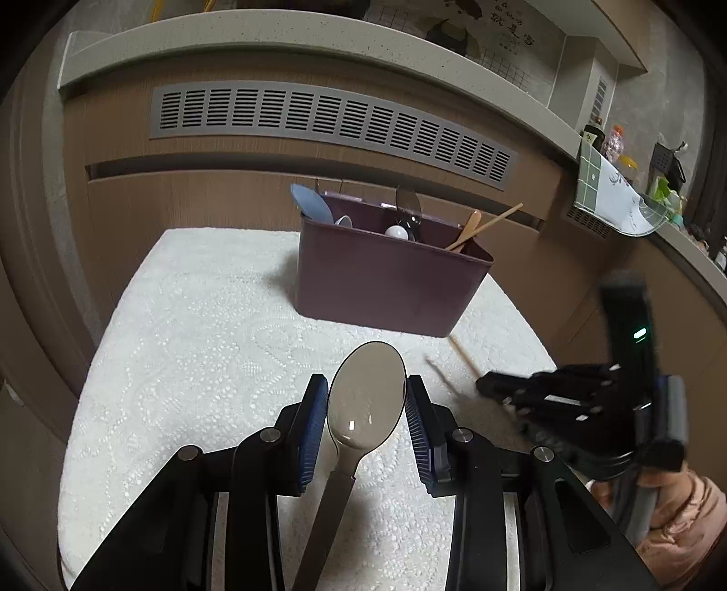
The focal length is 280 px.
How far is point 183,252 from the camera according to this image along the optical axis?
1.002 feet

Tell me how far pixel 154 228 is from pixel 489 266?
0.468 meters

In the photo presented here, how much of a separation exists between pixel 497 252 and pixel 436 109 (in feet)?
1.029

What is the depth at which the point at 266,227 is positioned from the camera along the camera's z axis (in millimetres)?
394

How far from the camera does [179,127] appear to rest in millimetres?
257

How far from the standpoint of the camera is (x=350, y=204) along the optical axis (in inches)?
10.87

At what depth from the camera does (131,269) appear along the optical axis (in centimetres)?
36.4

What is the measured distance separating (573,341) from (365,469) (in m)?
0.918

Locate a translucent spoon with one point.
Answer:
(366, 400)

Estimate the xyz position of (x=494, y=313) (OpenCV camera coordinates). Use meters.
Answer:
(0.188, 0.008, 0.375)

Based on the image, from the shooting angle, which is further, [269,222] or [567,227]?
[567,227]

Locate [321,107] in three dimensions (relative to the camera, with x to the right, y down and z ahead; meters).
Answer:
(-0.056, -0.261, 0.296)

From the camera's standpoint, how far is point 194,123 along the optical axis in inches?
10.28

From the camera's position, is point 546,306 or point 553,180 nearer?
point 553,180

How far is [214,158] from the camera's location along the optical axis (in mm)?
309

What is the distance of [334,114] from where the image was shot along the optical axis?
306 millimetres

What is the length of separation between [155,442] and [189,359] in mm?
80

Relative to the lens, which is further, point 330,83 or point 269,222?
point 269,222
